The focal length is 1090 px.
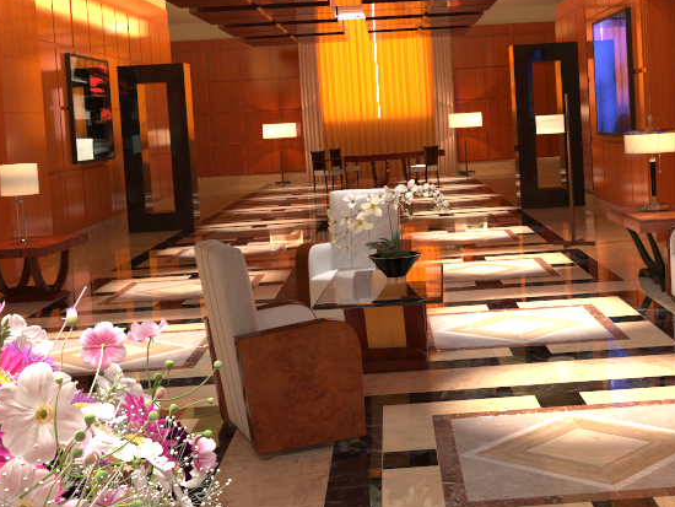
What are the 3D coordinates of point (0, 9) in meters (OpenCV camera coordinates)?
(-3.53, -2.57, 11.63)

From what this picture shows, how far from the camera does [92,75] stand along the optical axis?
1546cm

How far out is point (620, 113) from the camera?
488 inches

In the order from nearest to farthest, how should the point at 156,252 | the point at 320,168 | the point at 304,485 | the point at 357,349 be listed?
the point at 304,485 < the point at 357,349 < the point at 156,252 < the point at 320,168

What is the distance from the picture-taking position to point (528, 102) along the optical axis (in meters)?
16.1

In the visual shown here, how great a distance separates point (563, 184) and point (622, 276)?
23.9 ft

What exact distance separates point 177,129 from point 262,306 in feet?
36.7

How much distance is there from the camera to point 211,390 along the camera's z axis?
6413 mm

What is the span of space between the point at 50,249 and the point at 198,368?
11.7ft

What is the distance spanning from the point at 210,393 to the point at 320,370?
4.93 feet

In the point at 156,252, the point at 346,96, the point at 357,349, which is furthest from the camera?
the point at 346,96

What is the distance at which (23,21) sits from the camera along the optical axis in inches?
487

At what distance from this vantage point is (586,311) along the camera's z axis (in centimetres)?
795

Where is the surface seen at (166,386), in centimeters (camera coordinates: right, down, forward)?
(-100, 78, 662)

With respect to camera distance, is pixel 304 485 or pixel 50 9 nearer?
pixel 304 485

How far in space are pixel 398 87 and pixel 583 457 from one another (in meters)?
23.5

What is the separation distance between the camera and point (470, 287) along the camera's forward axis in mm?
9386

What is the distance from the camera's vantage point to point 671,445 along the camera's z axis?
475cm

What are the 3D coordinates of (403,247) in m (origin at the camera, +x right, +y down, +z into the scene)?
(0.49, -0.05, 8.16)

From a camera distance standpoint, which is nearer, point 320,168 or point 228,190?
point 320,168

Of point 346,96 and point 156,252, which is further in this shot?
point 346,96

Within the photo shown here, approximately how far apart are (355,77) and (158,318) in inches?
762

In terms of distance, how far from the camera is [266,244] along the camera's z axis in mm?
13831
